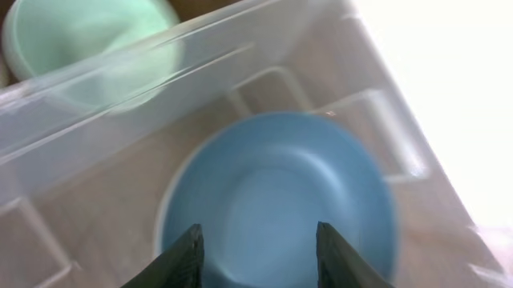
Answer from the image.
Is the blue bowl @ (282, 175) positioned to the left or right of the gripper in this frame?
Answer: right
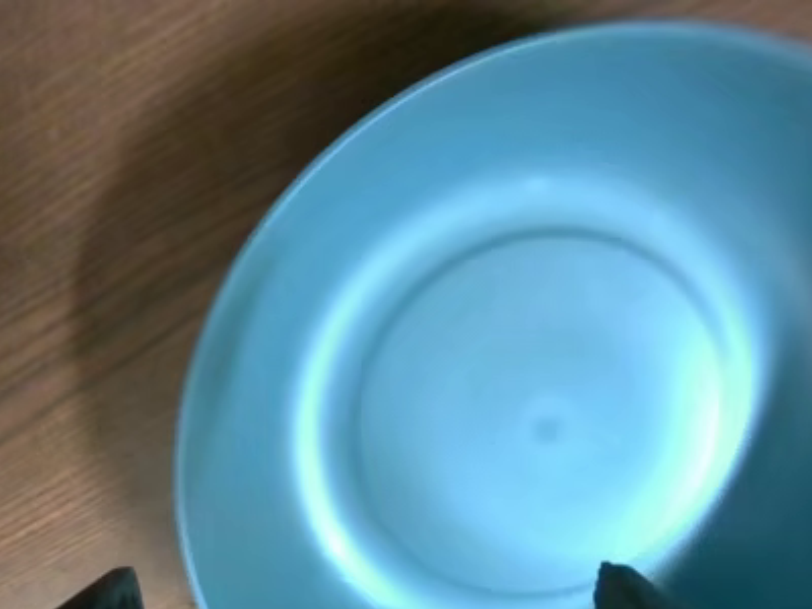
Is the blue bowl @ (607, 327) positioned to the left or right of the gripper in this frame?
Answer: right
